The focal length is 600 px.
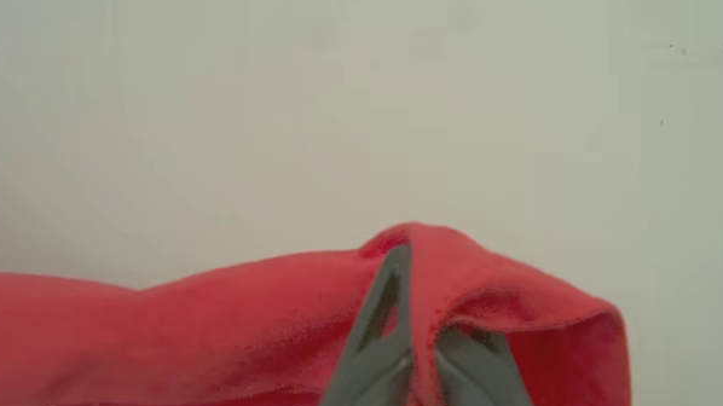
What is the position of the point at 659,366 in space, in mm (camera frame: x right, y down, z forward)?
(144, 79, 267)

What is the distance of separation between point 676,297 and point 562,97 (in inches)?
4.49

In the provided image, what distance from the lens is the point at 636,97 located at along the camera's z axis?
28.2 centimetres

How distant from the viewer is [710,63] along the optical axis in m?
0.269

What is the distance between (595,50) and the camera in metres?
0.286

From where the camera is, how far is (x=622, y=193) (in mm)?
281

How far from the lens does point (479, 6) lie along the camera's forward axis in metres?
0.300

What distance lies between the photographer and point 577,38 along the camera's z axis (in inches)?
11.37

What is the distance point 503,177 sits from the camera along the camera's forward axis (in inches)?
11.95

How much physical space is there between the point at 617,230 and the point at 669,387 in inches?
3.19

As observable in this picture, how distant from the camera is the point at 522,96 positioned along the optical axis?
11.80 inches

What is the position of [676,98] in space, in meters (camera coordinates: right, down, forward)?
(0.152, -0.052, 0.275)

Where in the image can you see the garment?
[38, 393]
